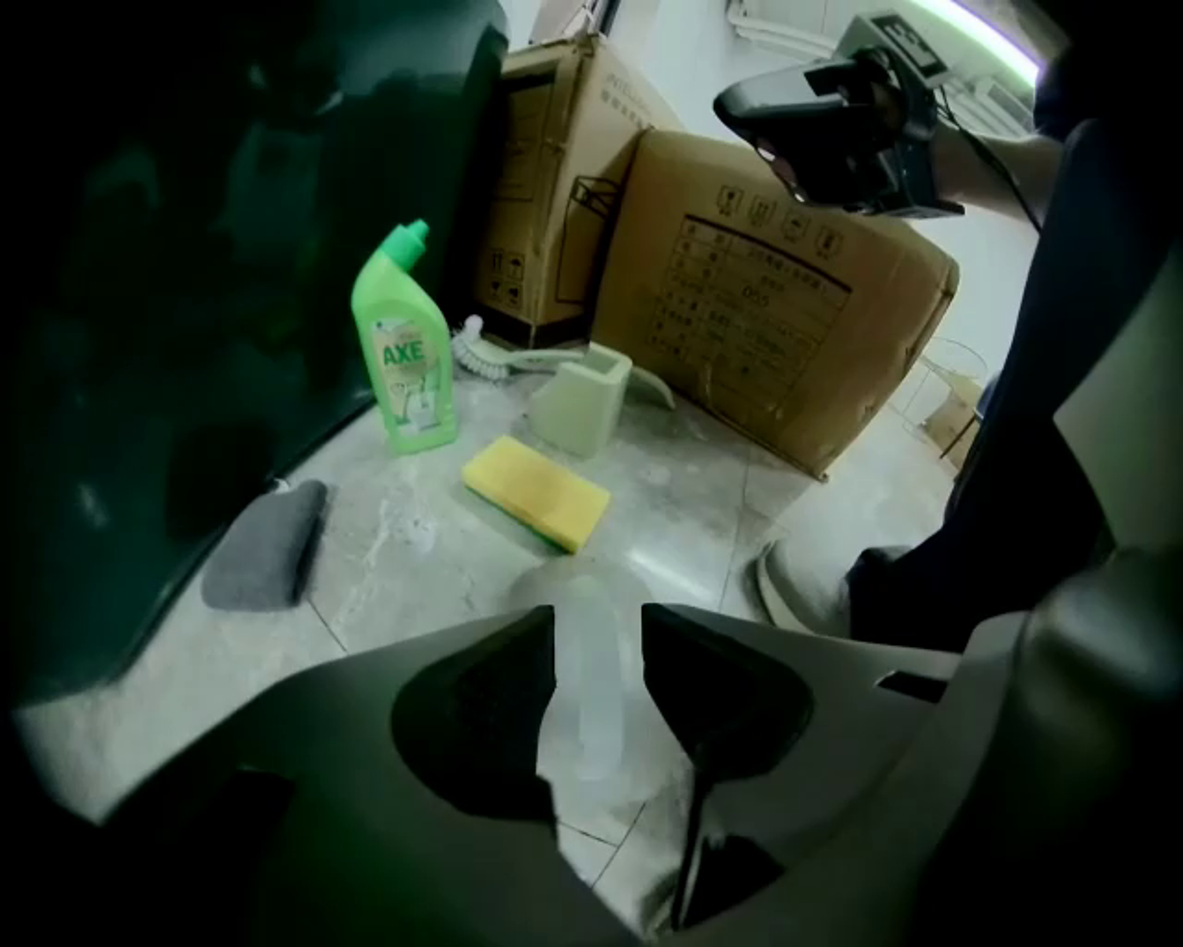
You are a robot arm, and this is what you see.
Question: So how long's the sponge, in inches?
Answer: 5.7 inches

Question: Please report the distance between the lens and the sponge. Report lengths in inches.
Answer: 11.2 inches

